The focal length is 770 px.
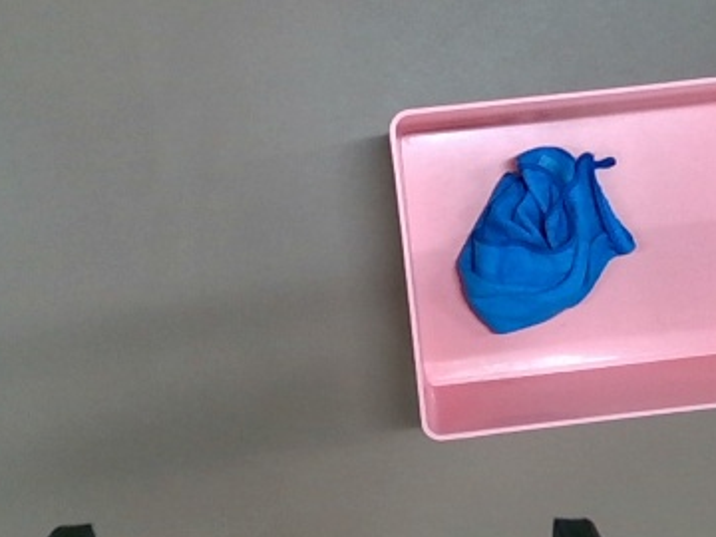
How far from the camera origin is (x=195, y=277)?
2.128 feet

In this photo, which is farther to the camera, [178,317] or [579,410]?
[178,317]

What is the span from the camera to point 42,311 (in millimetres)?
655

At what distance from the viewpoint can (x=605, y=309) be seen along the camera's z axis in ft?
2.116

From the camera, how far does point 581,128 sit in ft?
2.048

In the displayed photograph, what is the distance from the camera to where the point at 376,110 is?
0.627 m

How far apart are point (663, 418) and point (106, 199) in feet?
1.665

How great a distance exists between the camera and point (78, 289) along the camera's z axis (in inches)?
25.65

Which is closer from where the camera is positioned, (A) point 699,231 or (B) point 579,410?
(B) point 579,410

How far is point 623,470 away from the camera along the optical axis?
0.665 m

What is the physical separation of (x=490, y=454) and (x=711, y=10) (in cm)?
41.1

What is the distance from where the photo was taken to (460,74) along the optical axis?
2.037ft

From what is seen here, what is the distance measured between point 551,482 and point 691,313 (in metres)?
0.188

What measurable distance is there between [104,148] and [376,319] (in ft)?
0.872

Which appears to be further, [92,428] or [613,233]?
[92,428]

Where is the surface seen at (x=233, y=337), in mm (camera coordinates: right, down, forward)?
(-105, 58, 655)

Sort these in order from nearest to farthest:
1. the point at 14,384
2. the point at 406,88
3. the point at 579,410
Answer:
the point at 579,410 → the point at 406,88 → the point at 14,384

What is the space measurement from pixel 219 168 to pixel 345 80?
0.411 feet

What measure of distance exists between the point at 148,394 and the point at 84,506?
11.7cm

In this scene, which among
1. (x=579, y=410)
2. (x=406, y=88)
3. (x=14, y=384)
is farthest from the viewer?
(x=14, y=384)

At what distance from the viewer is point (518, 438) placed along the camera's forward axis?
26.11 inches

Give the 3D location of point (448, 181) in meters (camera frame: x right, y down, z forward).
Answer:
(0.075, -0.071, 0.634)

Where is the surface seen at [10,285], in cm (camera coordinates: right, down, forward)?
(-29.2, 1.4, 65.2)
